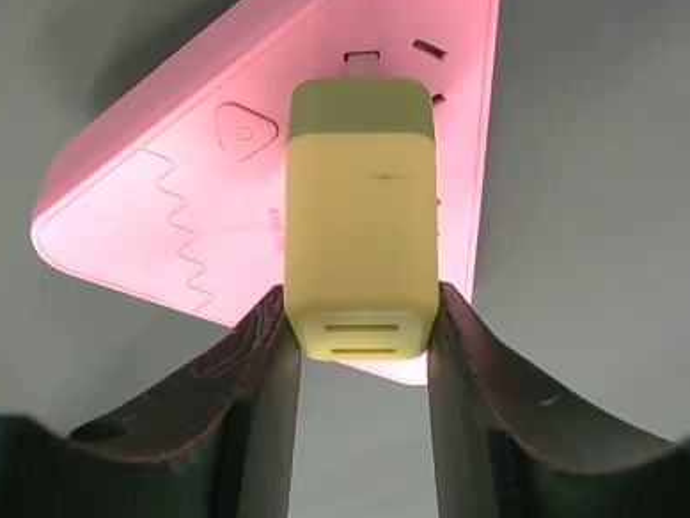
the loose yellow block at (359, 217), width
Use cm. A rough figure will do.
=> 3 cm
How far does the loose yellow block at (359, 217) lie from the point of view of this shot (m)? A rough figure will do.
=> 0.13 m
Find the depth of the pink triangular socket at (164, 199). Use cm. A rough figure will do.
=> 17 cm
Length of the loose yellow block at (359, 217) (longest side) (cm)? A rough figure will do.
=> 6 cm
